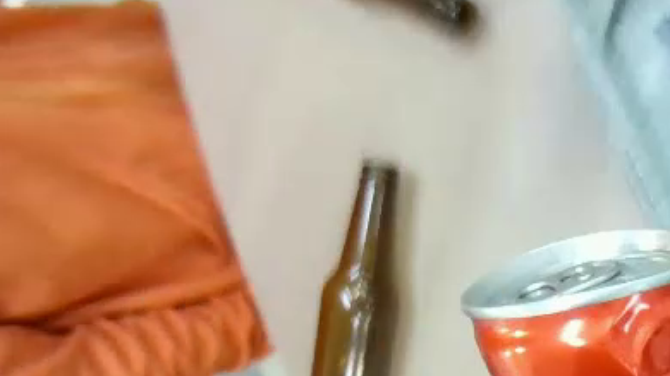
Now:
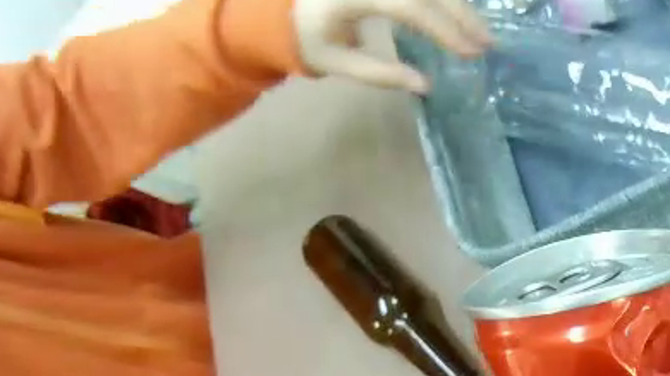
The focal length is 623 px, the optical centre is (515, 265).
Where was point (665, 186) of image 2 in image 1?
out of view
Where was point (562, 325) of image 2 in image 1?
moved
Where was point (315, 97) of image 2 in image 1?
out of view
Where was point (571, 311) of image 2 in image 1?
moved
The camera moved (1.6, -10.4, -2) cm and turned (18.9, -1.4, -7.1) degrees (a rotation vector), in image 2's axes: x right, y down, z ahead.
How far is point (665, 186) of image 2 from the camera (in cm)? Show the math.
Match in image 1: out of view, so can't triangulate
Depth ≈ 31.1 cm
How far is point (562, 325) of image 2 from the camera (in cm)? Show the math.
Match in image 1: it moved, so can't triangulate
Depth ≈ 10.8 cm
